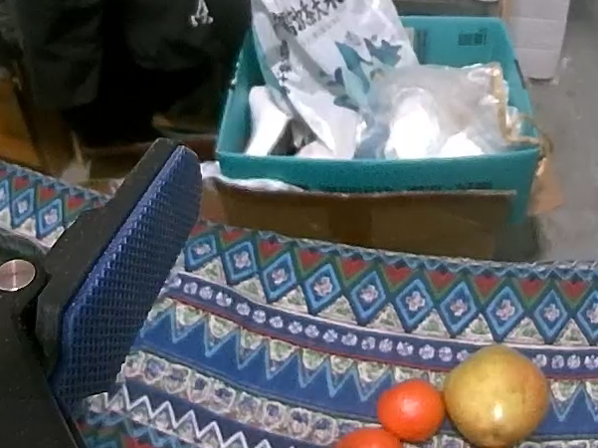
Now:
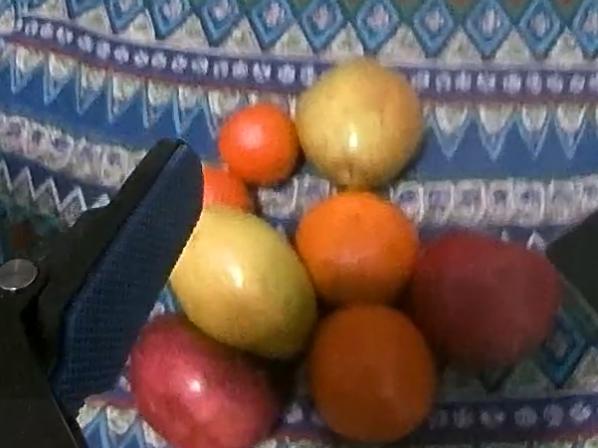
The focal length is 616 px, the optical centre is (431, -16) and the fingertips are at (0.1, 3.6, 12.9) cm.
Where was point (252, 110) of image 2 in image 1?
[408, 384]
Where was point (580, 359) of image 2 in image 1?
out of view
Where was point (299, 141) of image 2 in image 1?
[448, 411]
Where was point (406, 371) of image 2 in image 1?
out of view
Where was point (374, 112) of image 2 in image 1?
[517, 392]
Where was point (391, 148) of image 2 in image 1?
[528, 420]
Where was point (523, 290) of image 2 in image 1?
out of view
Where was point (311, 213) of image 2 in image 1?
out of view
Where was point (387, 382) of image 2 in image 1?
out of view
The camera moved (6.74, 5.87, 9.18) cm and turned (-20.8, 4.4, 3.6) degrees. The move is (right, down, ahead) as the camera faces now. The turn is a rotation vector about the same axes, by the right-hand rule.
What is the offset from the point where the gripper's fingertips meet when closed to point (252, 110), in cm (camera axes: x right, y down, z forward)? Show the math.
Match in image 1: (408, 384)
Lens distortion: too large to triangulate
Estimated depth ≈ 32.1 cm
Right of the camera ≈ -9.8 cm
Down from the camera ≈ 6.9 cm
Offset = (right, down, depth) − fingertips = (-9.8, 6.9, 32.1) − (0.1, 3.6, 12.9) = (-9.9, 3.3, 19.2) cm
Would closing now pinch that exact spot? no
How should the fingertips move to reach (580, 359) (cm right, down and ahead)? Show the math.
Match in image 1: out of view, so can't triangulate
Estimated depth ≈ 27.2 cm
Right of the camera ≈ 7.8 cm
Down from the camera ≈ 19.7 cm
Offset = (right, down, depth) − fingertips = (7.8, 19.7, 27.2) − (0.1, 3.6, 12.9) = (7.7, 16.1, 14.3) cm
Would closing now pinch that exact spot? no
